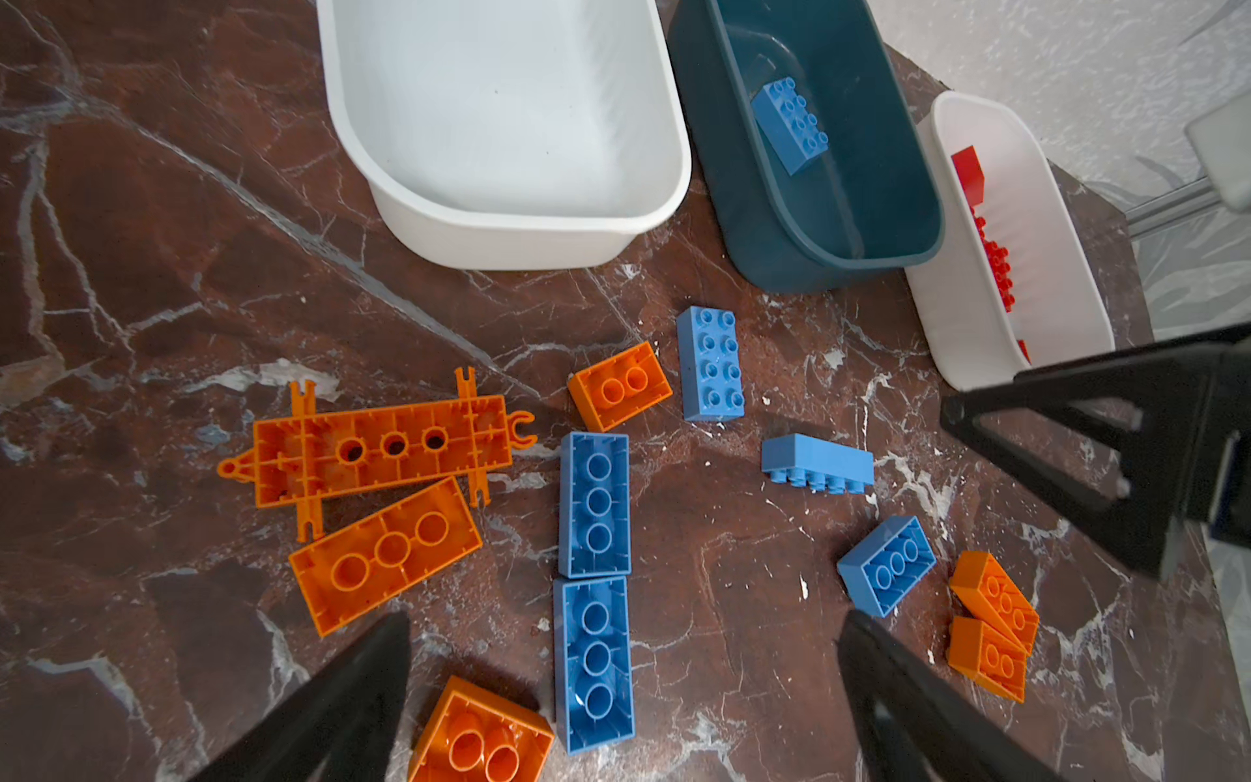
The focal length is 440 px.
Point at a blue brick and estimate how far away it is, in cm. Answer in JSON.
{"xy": [705, 327], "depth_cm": 27.1}
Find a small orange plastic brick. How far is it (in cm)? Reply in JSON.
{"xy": [614, 389], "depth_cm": 23.8}
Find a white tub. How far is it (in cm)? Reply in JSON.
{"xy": [505, 112], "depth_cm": 26.7}
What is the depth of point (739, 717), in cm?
24.3
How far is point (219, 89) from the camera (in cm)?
21.2
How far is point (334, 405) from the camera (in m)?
0.20
